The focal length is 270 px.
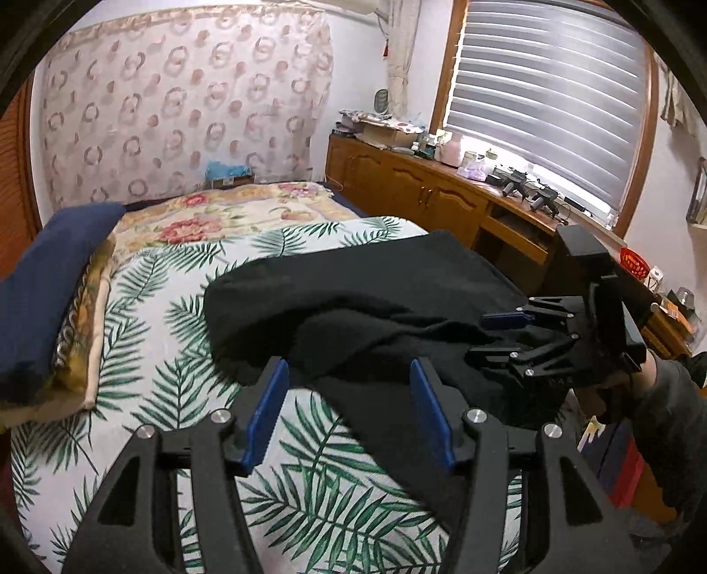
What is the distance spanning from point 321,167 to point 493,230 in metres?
1.606

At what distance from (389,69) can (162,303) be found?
2.356 metres

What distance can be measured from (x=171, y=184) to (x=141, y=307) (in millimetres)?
1851

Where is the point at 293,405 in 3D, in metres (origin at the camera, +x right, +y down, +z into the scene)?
(-0.046, 0.091, 0.202)

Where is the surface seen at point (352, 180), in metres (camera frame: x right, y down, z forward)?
(0.014, -0.878, 1.992)

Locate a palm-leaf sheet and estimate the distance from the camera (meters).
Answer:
(154, 309), 0.244 meters

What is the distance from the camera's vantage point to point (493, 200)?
3.744 feet

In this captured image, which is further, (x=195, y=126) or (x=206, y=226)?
(x=195, y=126)

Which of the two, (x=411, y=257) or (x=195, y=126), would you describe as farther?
(x=195, y=126)

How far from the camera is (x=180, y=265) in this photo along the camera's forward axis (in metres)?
0.310

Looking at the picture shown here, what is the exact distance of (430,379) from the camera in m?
0.100

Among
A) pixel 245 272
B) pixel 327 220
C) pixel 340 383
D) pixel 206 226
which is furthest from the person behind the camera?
pixel 327 220

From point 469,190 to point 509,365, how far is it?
128.2 centimetres

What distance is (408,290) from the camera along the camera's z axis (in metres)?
0.337

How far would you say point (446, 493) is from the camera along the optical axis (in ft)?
0.502

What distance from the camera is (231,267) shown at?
323 mm

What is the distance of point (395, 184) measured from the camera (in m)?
1.648

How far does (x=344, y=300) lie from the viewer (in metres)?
0.243

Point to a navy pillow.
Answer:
(44,287)
